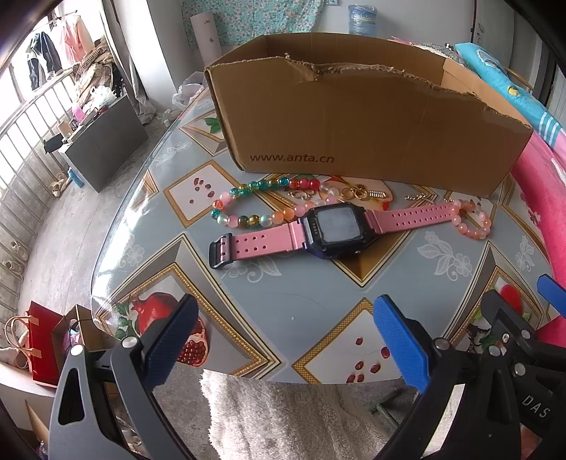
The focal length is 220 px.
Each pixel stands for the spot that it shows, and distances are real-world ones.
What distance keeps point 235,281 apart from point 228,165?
130 millimetres

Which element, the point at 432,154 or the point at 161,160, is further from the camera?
the point at 161,160

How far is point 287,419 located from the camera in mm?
156

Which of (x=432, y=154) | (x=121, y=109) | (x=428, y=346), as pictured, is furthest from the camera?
(x=121, y=109)

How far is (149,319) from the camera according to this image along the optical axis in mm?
142

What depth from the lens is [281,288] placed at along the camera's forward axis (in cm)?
14.9

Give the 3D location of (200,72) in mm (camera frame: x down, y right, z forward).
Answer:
(-1369, -687, 1310)

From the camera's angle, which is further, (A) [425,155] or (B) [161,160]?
(B) [161,160]

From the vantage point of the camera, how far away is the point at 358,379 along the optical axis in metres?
0.111

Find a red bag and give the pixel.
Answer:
[42, 339]

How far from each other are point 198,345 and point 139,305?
67mm

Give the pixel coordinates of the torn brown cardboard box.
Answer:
(353, 117)

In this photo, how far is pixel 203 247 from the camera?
171 mm

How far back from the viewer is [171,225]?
0.611 feet

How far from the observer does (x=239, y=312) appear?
0.467 ft

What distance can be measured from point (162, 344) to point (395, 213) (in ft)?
0.594

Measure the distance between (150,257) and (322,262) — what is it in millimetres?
150

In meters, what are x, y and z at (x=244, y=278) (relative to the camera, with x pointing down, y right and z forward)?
(0.029, -0.028, 0.155)

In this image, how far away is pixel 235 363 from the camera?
0.408 feet
